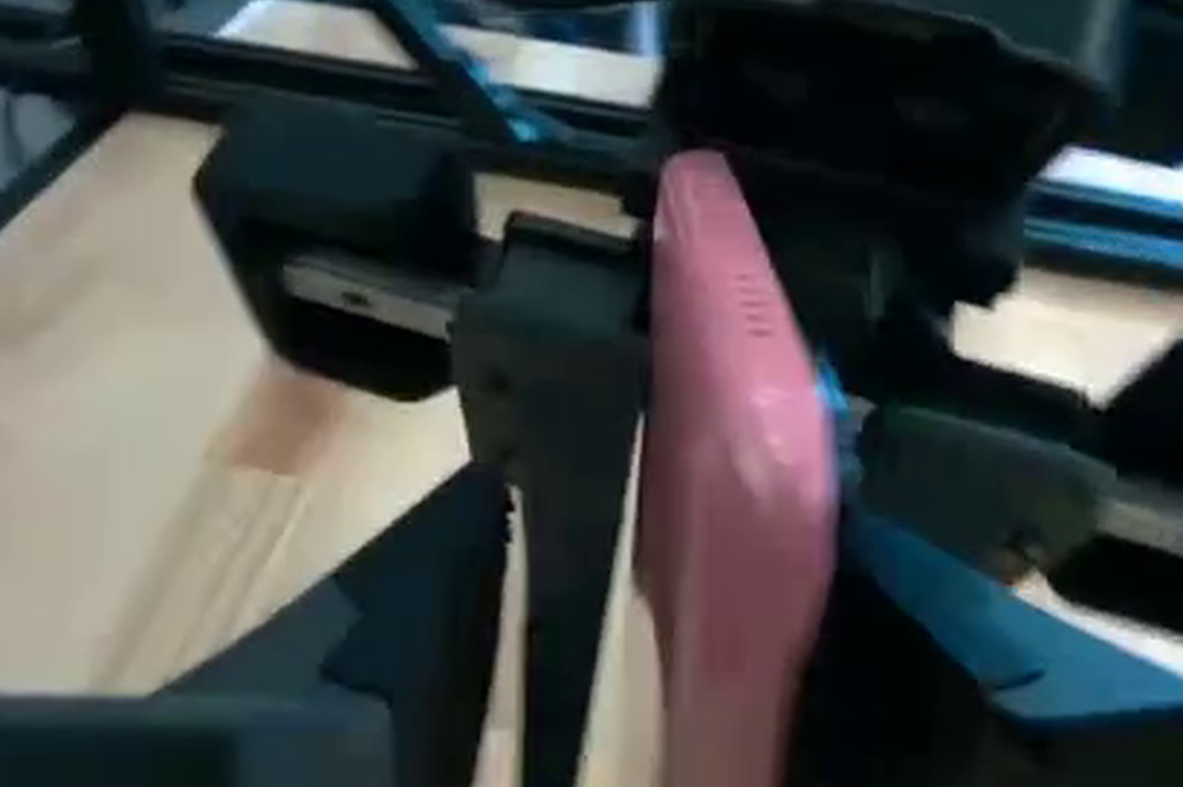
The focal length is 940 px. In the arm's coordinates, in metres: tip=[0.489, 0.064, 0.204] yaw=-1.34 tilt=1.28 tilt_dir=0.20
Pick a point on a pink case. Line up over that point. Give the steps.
Pink case: at (739, 481)
Where the gripper would land: (628, 600)
Error right in the image: about 0.001 m
Error up in the image: about -0.022 m, after correcting for the viewing angle (in raw pixels, the point is above the landing spot)
Image right, in the arm's axes = (cos(yaw), sin(yaw)) = (cos(-1.34), sin(-1.34)) = (0.229, -0.973)
Image up, in the arm's axes = (-sin(yaw), cos(yaw)) = (0.973, 0.229)
Move = error right * image right + error up * image up = 0.001 * (0.229, -0.973) + (-0.022) * (0.973, 0.229) = (-0.021, -0.006) m
Target = tip + move = (0.489, 0.064) + (-0.021, -0.006) = (0.468, 0.058) m
Distance to move = sqrt((-0.021)^2 + (-0.006)^2) = 0.022 m
Lined up before the move (within 0.02 m)? 0.022 >= 0.02, so no
